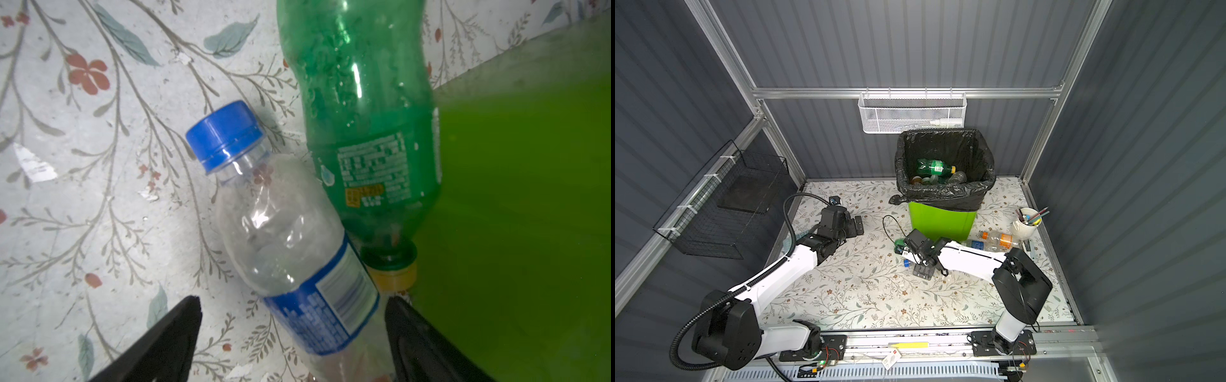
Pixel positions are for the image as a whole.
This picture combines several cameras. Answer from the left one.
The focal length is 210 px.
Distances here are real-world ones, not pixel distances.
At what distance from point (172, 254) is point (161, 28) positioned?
0.106m

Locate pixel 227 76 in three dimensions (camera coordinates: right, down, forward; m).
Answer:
(-0.035, -0.054, 0.112)

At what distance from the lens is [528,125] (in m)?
0.080

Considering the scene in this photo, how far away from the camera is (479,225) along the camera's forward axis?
103 millimetres

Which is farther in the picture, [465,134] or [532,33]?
[532,33]

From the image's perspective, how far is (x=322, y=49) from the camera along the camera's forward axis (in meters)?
0.081

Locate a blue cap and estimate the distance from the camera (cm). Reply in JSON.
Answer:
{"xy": [224, 132], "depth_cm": 8.2}

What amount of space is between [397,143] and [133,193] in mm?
125

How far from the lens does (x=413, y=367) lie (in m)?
0.081

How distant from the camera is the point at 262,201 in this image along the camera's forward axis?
0.281ft

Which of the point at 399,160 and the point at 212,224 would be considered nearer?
the point at 399,160

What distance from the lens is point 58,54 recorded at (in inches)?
3.49

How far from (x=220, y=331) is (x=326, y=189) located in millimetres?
112

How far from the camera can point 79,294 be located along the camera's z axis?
108 millimetres

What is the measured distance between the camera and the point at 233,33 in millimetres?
109

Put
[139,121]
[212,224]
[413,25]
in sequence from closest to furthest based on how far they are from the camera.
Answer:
[413,25] < [139,121] < [212,224]

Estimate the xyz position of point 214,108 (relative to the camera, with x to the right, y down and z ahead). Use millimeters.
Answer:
(-42, -38, 112)

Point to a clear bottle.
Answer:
(284, 231)

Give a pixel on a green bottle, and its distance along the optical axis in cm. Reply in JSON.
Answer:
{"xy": [360, 115], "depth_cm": 8.3}

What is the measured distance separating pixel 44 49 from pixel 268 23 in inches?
3.80
